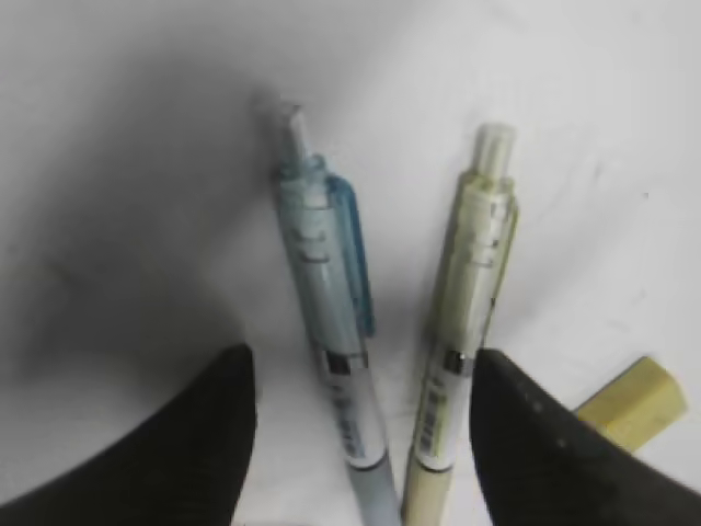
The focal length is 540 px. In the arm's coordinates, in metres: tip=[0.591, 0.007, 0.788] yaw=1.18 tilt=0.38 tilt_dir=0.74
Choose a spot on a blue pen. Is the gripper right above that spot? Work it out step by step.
Blue pen: pixel (328, 330)
Going straight down, the gripper lands at: (358, 378)
Gap right in the picture ~ -0.006 m
Gap up in the picture ~ 0.015 m
Picture right, in the arm's axes = (cos(yaw), sin(yaw)) = (cos(1.18), sin(1.18)) = (0.381, 0.925)
Picture up, in the arm's axes = (-sin(yaw), cos(yaw)) = (-0.925, 0.381)
Move = gap right * picture right + gap up * picture up = -0.006 * (0.381, 0.925) + 0.015 * (-0.925, 0.381) = (-0.016, 0.000) m
Goal = tip + move = (0.591, 0.007) + (-0.016, 0.000) = (0.575, 0.007) m
Distance to move = sqrt((-0.016)**2 + 0.000**2) = 0.016 m
Lined up (within 0.02 m)? 0.016 < 0.02, so yes
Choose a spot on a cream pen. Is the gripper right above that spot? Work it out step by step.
Cream pen: pixel (467, 318)
Going straight down, the gripper lands at: (358, 378)
Gap right in the picture ~ 0.027 m
Gap up in the picture ~ 0.011 m
Picture right, in the arm's axes = (cos(yaw), sin(yaw)) = (cos(1.18), sin(1.18)) = (0.381, 0.925)
Picture up, in the arm's axes = (-sin(yaw), cos(yaw)) = (-0.925, 0.381)
Move = gap right * picture right + gap up * picture up = 0.027 * (0.381, 0.925) + 0.011 * (-0.925, 0.381) = (0.000, 0.029) m
Goal = tip + move = (0.591, 0.007) + (0.000, 0.029) = (0.591, 0.036) m
Distance to move = sqrt(0.000**2 + 0.029**2) = 0.029 m
Lined up (within 0.02 m)? 0.029 >= 0.02, so no
